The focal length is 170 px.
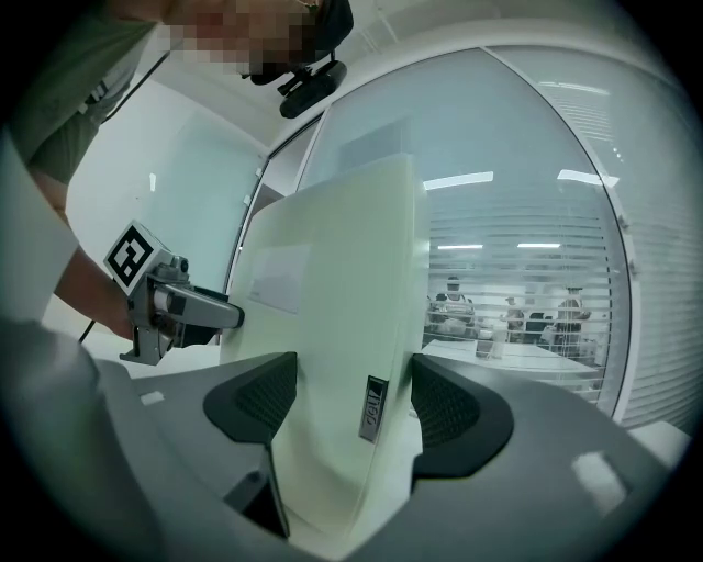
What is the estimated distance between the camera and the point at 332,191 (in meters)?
0.106

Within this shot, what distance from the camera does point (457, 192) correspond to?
33.4cm

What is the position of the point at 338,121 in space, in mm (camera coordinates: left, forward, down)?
(76, 742, -878)

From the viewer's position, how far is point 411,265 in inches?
3.06

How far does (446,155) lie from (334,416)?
0.567 meters

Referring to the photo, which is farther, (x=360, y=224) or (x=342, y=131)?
(x=342, y=131)

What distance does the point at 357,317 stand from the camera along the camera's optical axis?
0.082 m

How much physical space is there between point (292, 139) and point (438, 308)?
5.614 feet

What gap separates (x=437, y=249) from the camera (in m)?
0.346

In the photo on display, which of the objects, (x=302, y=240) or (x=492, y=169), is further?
(x=492, y=169)

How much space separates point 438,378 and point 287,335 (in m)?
0.091

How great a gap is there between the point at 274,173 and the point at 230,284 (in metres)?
1.250

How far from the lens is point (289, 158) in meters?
1.444

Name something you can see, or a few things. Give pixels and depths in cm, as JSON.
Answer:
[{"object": "small grey tag", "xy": [375, 408], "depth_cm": 6.7}]

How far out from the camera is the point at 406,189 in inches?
3.41

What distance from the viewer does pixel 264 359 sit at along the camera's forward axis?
0.071 m

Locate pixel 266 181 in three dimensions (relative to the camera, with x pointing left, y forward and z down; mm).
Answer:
(913, 1514, -996)

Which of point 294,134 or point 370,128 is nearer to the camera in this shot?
point 370,128
